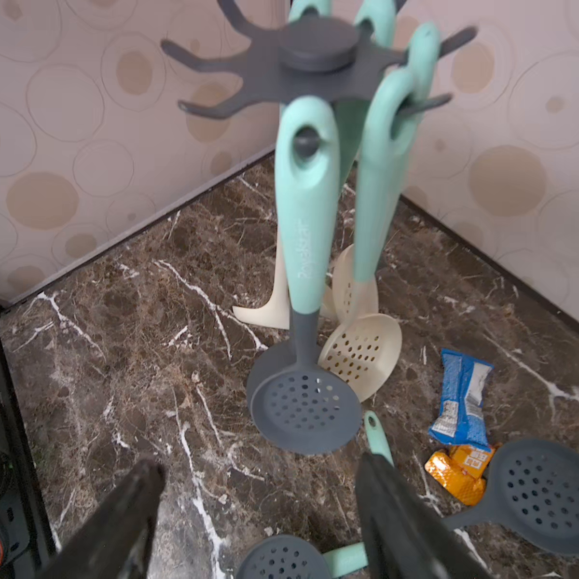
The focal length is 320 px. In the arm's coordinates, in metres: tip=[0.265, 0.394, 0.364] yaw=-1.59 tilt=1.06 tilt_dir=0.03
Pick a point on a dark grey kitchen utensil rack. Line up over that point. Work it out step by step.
Dark grey kitchen utensil rack: pixel (319, 47)
Spot straight below the gripper: (285, 508)
Offset right in the image ≈ 0.022 m
Offset up in the image ≈ 0.106 m
Image right, in the arm's axes = (cos(yaw), sin(yaw)) = (cos(-1.59), sin(-1.59)) = (-0.019, -1.000)
Image up, in the arm's axes = (-sin(yaw), cos(yaw)) = (1.000, -0.019)
Move = offset right × image right + offset up × image up = 0.022 × (-0.019, -1.000) + 0.106 × (1.000, -0.019) = (0.106, -0.024) m
New position = tip + move = (0.265, 0.394) + (0.106, -0.024) = (0.371, 0.370) m
Distance to move = √(0.106² + (-0.024)²) = 0.109 m
Lined up before moving (within 0.02 m)? 0.109 ≥ 0.02, so no
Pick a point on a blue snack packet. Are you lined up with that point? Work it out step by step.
Blue snack packet: pixel (461, 396)
Spot straight below the gripper: (285, 508)
Offset right in the image ≈ 0.223 m
Offset up in the image ≈ 0.110 m
Image right, in the arm's axes = (cos(yaw), sin(yaw)) = (cos(-1.59), sin(-1.59)) = (-0.019, -1.000)
Image up, in the arm's axes = (-sin(yaw), cos(yaw)) = (1.000, -0.019)
Move = offset right × image right + offset up × image up = 0.223 × (-0.019, -1.000) + 0.110 × (1.000, -0.019) = (0.106, -0.225) m
New position = tip + move = (0.265, 0.394) + (0.106, -0.225) = (0.371, 0.169) m
Distance to move = √(0.106² + (-0.225)²) = 0.249 m
Lined up (within 0.02 m)? 0.249 ≥ 0.02, so no
